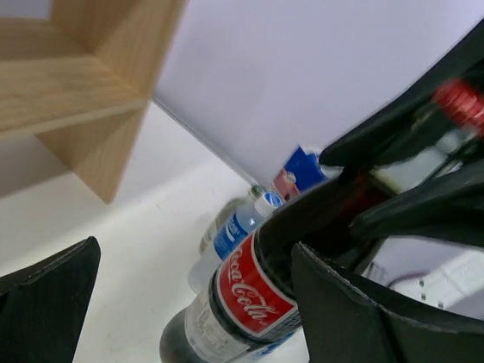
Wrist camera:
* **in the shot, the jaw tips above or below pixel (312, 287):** Above.
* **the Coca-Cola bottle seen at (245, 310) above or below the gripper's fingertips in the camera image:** Below.
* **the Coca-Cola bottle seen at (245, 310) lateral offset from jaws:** 2.7 centimetres to the right.
